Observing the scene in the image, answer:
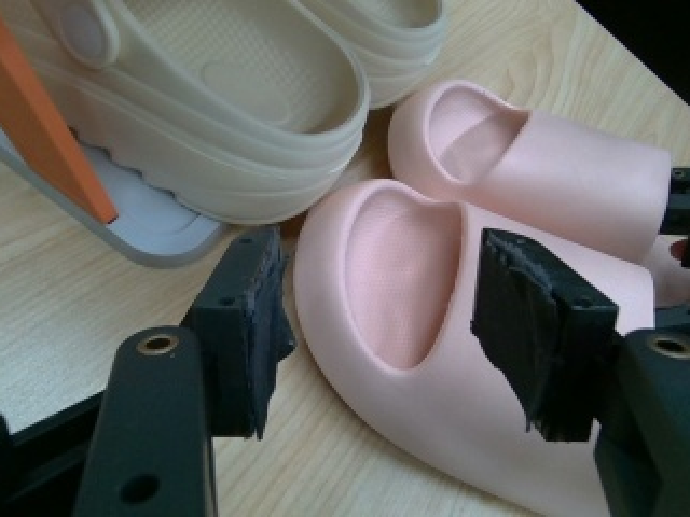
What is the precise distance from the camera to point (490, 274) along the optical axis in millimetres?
99

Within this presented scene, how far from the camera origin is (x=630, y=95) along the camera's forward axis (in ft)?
1.440

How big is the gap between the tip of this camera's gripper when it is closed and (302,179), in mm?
78

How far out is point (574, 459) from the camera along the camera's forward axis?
17.4 cm

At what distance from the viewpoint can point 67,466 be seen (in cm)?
6.4

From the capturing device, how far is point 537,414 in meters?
0.082

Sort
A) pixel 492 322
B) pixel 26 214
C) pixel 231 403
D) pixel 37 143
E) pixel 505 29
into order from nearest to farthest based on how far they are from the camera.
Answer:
pixel 231 403 < pixel 492 322 < pixel 37 143 < pixel 26 214 < pixel 505 29

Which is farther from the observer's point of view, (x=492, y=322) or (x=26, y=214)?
(x=26, y=214)

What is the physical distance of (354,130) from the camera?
0.181 m

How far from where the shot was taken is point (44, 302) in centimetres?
16.8

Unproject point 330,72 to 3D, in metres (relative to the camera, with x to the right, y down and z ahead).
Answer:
(-0.006, -0.078, 0.196)

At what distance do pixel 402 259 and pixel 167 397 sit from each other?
0.532 ft

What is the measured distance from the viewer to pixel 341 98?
19.3 cm

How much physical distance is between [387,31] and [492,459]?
0.622 ft

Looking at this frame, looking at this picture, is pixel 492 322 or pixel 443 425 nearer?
pixel 492 322

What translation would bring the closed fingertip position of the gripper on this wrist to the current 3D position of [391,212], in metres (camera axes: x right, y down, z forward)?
(0.014, -0.023, 0.101)

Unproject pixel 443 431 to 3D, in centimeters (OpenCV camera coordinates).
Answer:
(3.5, 6.3, 16.9)

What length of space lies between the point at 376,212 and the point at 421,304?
45mm

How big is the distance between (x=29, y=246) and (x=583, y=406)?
0.188 metres

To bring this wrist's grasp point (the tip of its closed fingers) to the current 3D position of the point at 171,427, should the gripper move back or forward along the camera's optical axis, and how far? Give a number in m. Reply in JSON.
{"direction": "back", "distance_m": 0.056}

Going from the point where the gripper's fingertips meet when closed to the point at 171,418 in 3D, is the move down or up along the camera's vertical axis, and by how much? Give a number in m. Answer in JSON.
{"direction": "down", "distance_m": 0.018}

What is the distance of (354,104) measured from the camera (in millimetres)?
187

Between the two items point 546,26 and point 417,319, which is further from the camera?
point 546,26

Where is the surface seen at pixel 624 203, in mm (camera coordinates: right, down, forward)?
(133, -26, 224)

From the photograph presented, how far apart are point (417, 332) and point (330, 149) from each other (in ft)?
0.268

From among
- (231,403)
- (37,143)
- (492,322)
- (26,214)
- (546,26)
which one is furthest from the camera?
(546,26)
